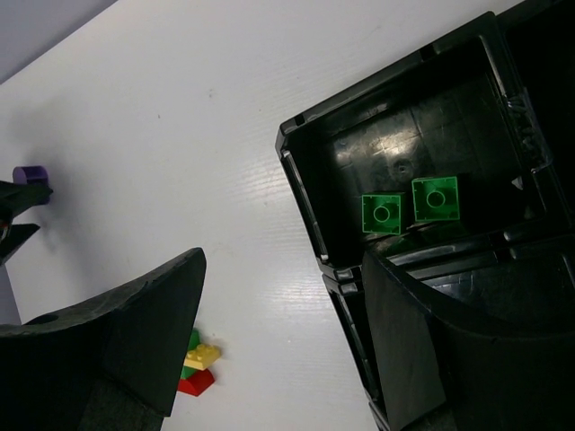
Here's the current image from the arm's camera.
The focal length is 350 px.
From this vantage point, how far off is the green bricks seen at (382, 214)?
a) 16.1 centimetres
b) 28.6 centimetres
b
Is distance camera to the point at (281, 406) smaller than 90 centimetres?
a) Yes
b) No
a
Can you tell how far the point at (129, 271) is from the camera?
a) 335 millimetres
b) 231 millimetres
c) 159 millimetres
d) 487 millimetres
d
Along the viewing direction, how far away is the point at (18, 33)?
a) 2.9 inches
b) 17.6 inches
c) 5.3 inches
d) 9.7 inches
b
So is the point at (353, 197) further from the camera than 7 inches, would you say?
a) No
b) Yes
b
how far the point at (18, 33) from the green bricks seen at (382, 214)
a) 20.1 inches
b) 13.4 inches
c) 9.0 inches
a
